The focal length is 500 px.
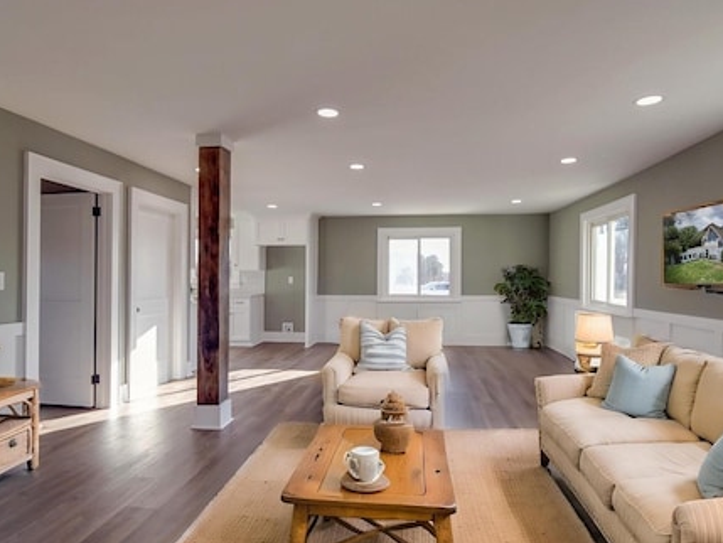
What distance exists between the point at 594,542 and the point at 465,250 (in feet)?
22.2

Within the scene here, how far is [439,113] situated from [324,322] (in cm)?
632

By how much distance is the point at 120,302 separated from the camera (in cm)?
488

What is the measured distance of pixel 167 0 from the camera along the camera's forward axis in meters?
2.11

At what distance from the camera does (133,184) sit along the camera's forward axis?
16.7ft

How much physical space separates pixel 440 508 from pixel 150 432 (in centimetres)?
292

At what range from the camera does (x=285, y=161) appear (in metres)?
4.89

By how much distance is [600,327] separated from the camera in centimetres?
375

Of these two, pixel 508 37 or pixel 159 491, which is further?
pixel 159 491

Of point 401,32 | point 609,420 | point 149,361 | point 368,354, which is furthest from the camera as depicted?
point 149,361

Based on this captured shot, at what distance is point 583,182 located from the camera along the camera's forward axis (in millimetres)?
5966

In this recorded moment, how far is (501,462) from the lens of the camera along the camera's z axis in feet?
11.1

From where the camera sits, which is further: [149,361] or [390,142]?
[149,361]

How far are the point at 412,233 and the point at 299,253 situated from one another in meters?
2.13

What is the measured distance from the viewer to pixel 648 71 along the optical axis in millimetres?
2729

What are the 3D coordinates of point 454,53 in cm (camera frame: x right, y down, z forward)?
(48, -112, 255)

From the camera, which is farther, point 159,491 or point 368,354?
point 368,354

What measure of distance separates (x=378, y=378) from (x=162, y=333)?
2993 mm

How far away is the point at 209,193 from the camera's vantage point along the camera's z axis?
4.04 m

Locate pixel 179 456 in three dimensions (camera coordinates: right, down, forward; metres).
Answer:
(-1.28, 1.30, 3.52)

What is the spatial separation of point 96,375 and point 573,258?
255 inches

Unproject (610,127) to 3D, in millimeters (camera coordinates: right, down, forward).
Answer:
(1908, -1098, 3754)

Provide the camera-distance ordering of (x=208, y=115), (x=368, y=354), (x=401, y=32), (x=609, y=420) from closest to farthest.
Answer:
(x=401, y=32), (x=609, y=420), (x=208, y=115), (x=368, y=354)
